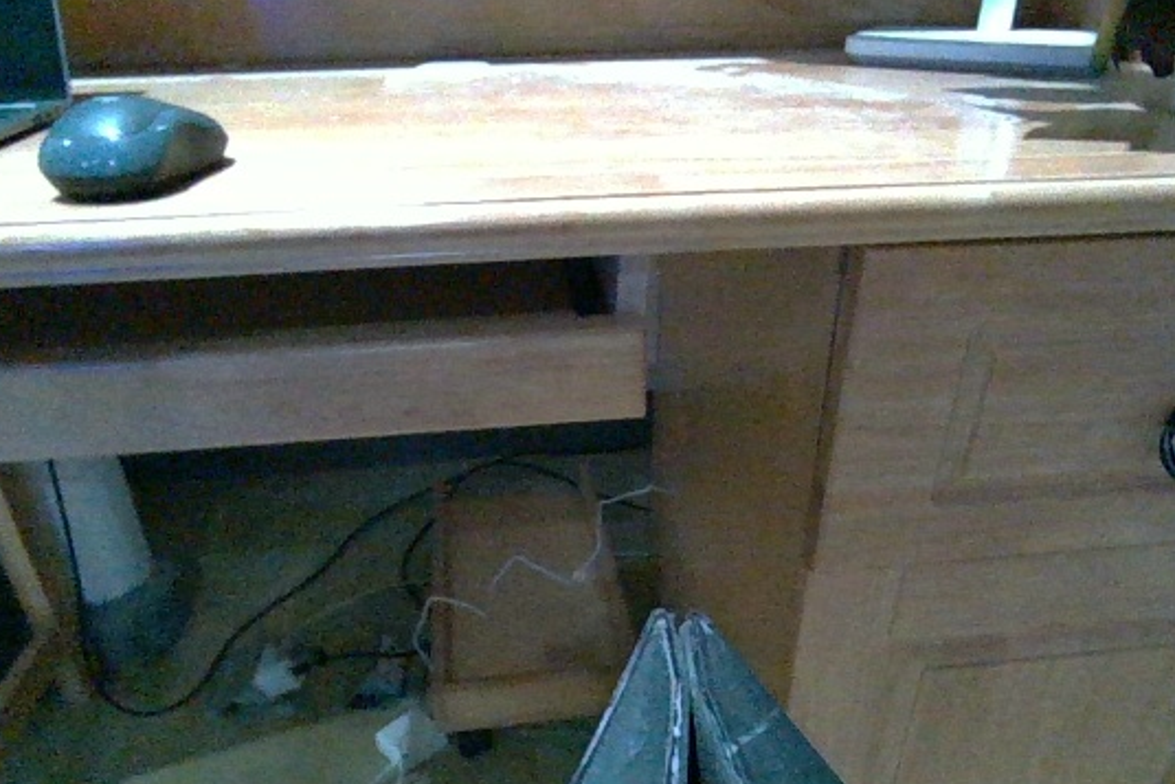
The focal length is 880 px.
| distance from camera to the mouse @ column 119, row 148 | 36.3 centimetres |
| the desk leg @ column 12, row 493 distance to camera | 99.1 centimetres |
